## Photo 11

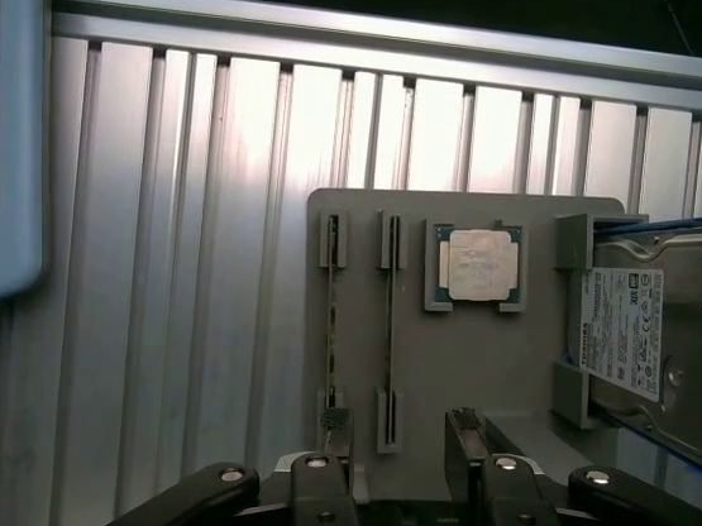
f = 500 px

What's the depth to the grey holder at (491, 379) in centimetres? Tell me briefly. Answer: Looks like 31.6 cm.
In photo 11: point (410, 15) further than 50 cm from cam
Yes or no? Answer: yes
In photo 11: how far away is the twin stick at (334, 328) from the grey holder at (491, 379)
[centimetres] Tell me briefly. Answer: Close to 10.6 cm.
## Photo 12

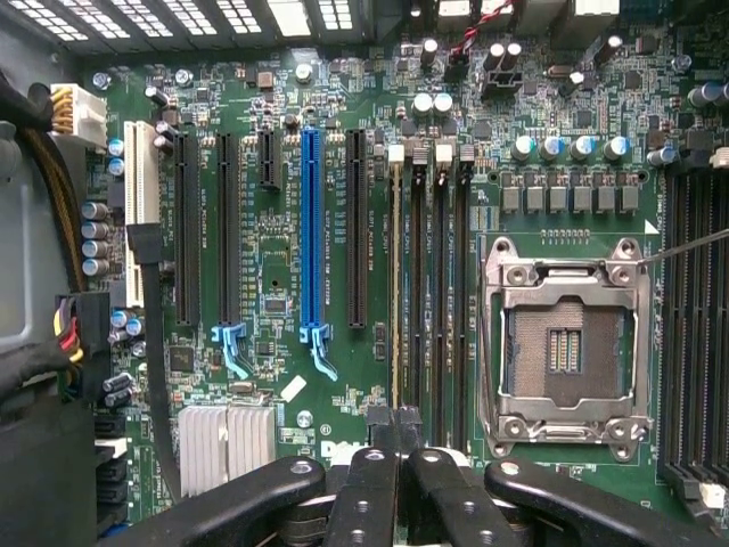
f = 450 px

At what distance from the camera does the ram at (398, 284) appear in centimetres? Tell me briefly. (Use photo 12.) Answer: Depth: 21.2 cm.
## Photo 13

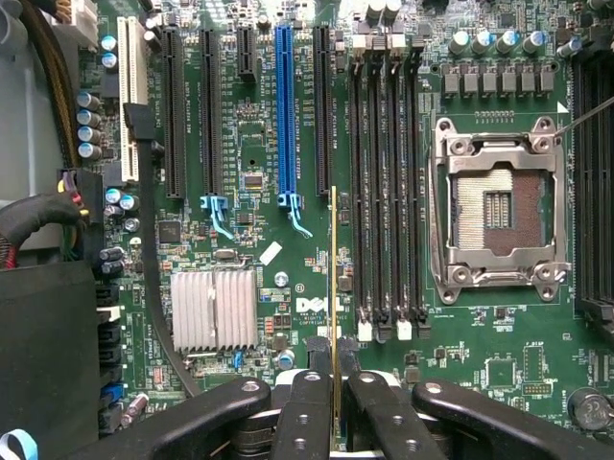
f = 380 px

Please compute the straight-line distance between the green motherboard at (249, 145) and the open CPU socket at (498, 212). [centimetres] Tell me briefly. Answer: Close to 14.4 cm.
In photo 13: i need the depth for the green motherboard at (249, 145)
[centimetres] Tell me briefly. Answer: Close to 21.2 cm.
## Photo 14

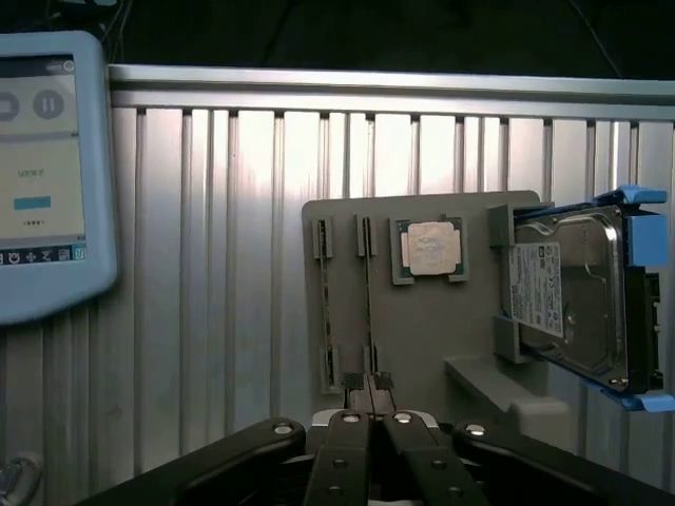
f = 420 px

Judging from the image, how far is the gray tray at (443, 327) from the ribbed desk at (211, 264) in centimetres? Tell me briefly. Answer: About 20.9 cm, straight-line.
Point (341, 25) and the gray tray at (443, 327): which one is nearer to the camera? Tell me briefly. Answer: The gray tray at (443, 327) is closer to the camera.
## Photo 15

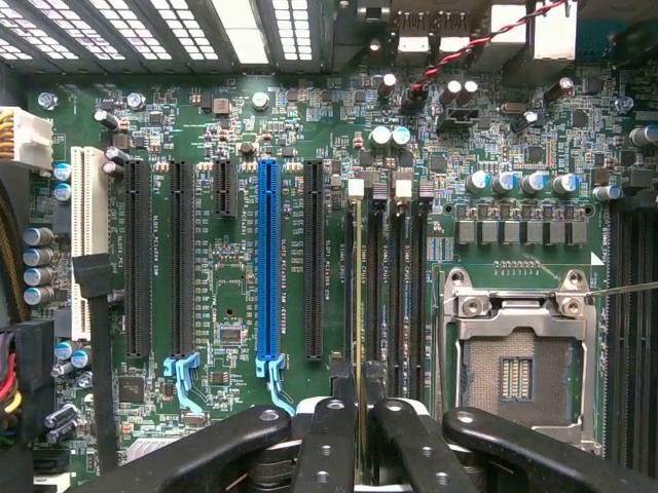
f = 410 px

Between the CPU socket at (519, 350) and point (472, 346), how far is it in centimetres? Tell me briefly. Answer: 2.3 cm or so.
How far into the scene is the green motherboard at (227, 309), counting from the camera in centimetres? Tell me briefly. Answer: I'd estimate 19.3 cm.
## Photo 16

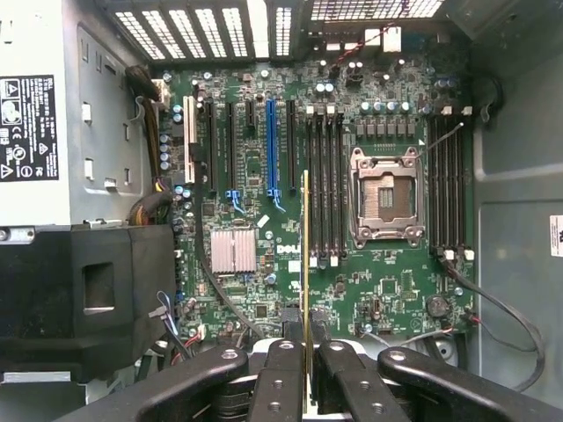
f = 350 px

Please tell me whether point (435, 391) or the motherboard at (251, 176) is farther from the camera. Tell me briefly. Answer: Probably the motherboard at (251, 176).
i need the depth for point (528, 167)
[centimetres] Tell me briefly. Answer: Point (528, 167) sits about 28.7 cm away.
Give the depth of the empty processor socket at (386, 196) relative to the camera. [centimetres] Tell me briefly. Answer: Roughly 35.8 cm.
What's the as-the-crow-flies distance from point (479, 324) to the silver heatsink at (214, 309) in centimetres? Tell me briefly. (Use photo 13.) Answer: Best guess: 14.9 cm.
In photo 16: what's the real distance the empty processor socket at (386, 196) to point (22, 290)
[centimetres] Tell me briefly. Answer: Estimated: 31.3 cm.
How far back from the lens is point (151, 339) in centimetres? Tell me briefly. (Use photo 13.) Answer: Roughly 21.4 cm.
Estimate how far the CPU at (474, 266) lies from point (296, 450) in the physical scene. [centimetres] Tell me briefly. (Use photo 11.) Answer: I get 16.3 cm.
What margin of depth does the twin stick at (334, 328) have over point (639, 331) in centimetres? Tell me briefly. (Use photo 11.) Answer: Approximately 7.4 cm.
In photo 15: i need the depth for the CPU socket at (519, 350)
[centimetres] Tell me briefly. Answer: I'd say 19.0 cm.
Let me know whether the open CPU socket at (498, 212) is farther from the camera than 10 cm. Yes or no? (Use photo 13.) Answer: yes
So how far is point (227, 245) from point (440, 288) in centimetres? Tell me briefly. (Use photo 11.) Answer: Approximately 13.8 cm.
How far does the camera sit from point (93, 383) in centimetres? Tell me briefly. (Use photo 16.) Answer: Somewhere near 23.4 cm.
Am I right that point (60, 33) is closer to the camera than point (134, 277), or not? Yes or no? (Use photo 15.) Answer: yes
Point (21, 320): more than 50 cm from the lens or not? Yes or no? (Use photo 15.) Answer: no
